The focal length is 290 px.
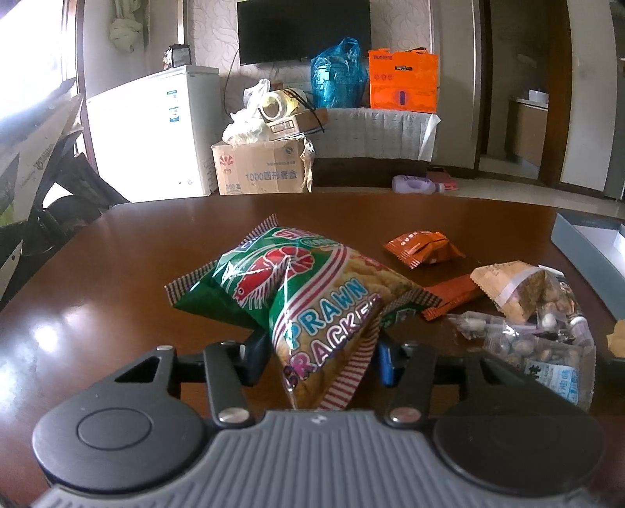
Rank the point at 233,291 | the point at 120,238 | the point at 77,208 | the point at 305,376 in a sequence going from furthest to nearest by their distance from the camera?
the point at 77,208
the point at 120,238
the point at 233,291
the point at 305,376

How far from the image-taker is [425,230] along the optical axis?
335 mm

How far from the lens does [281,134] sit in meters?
1.338

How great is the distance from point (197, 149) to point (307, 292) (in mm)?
1723

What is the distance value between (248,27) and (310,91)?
72.5 cm

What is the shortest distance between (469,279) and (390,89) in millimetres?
1635

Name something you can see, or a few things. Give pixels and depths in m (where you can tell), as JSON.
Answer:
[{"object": "orange bag", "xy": [402, 79], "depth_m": 1.407}, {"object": "prawn cracker bag", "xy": [312, 296], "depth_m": 0.117}, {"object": "clear packet", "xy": [543, 347]}, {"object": "cardboard box", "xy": [261, 167], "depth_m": 1.398}, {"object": "flat orange-red bar", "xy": [449, 299]}, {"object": "orange wrapper", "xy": [423, 248], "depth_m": 0.271}]

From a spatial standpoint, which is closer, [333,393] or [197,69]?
[333,393]

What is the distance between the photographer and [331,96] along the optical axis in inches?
61.78

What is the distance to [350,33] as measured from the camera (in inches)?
60.16

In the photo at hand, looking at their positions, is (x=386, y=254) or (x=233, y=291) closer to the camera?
(x=233, y=291)

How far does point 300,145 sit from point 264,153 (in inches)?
7.50

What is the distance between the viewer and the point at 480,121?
181.9 centimetres

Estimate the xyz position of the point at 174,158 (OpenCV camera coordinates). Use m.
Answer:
(-0.881, -0.632, 1.510)

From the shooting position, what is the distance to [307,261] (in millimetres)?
126

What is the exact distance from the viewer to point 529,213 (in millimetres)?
379

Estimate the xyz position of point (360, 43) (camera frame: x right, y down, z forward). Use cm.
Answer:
(27.9, -151.7, 156.6)

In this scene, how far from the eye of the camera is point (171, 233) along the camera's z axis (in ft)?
1.167
